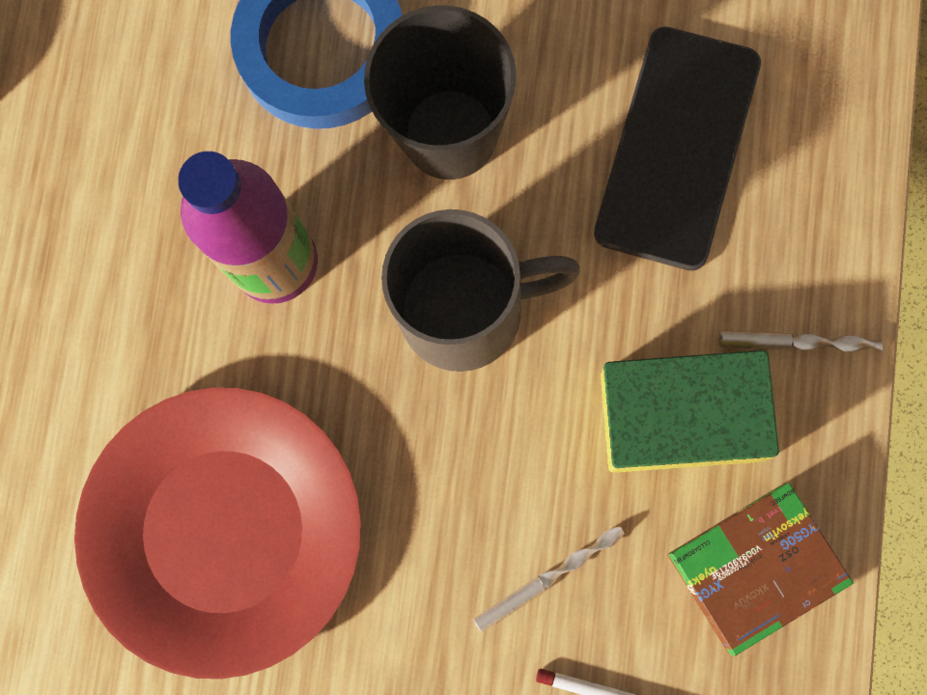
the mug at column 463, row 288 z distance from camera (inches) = 32.8
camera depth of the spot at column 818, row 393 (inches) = 32.1
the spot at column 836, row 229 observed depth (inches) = 32.7
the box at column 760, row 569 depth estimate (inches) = 30.4
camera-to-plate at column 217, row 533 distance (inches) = 32.1
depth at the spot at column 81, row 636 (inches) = 32.0
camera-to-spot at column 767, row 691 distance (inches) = 30.9
